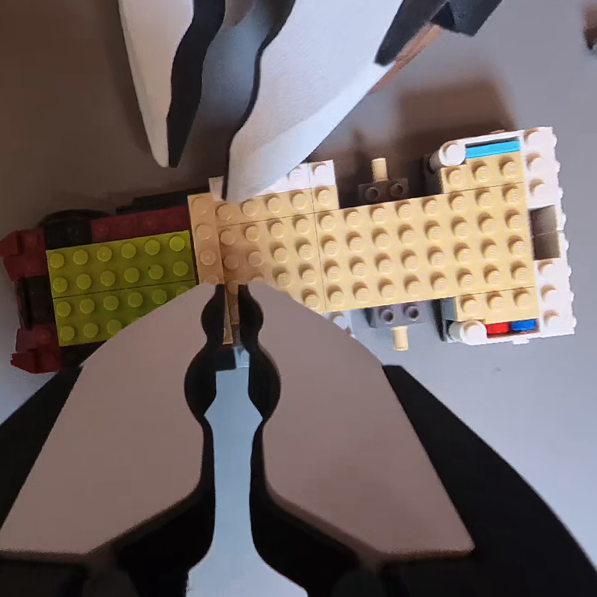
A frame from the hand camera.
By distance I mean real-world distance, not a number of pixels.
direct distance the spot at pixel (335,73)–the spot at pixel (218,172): 3 in
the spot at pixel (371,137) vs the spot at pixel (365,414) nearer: the spot at pixel (365,414)
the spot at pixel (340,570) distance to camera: 3 in
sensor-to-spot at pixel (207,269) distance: 6 in
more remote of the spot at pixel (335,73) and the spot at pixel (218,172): the spot at pixel (218,172)
